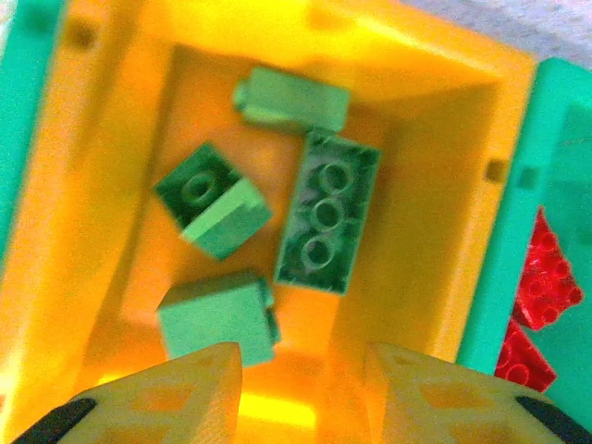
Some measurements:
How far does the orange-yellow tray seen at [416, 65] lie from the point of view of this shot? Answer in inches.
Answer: I'd say 4.3 in.
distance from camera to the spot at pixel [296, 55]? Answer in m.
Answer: Somewhere near 0.121 m.
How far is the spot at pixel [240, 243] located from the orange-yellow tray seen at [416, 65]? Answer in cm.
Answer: 9.3 cm or so.
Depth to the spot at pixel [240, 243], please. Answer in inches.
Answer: 6.0 in, roughly.
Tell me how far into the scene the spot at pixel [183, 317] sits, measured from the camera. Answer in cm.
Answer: About 13.3 cm.
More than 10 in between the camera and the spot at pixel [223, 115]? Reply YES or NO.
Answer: NO.
